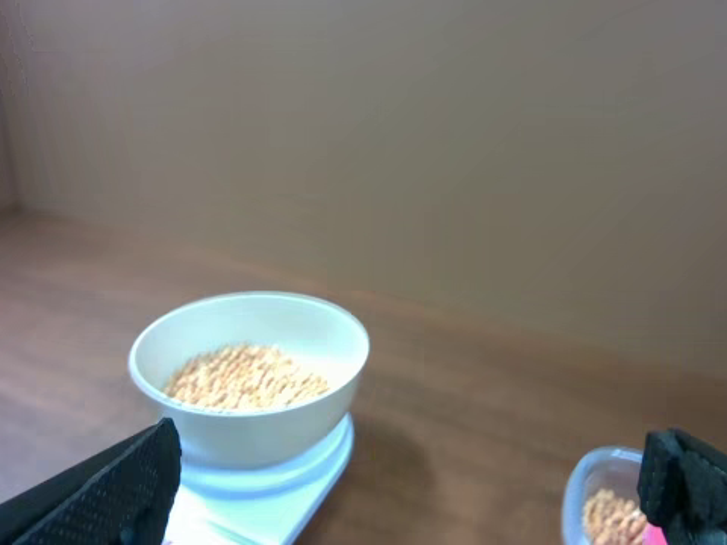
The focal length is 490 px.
<question>If you read the photo like a line of Hebrew text, does the scale @ x=240, y=506 come before or after the middle?</question>
<answer>after</answer>
<question>To drop the scale @ x=240, y=506 out of the shot soonest, which way should the camera pan, left or right?</question>
<answer>right</answer>
